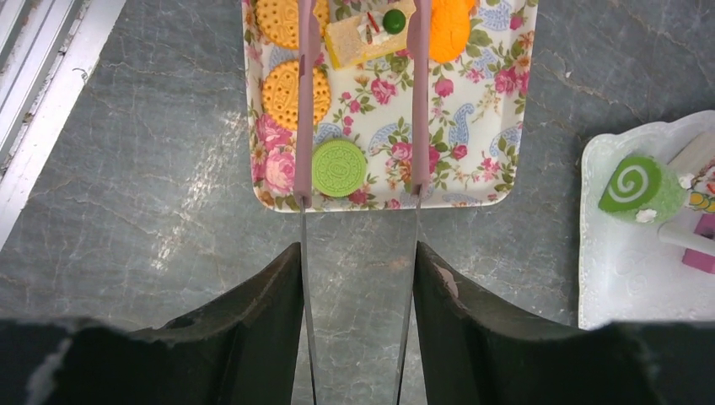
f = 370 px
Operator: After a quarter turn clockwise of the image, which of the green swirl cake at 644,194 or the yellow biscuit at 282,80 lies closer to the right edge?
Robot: The yellow biscuit.
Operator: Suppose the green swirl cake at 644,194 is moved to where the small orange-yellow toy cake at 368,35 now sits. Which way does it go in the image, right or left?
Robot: Left.
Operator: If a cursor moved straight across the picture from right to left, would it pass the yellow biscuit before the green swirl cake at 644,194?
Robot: No.
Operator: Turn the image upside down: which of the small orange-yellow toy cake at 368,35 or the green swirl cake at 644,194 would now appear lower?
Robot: The small orange-yellow toy cake.
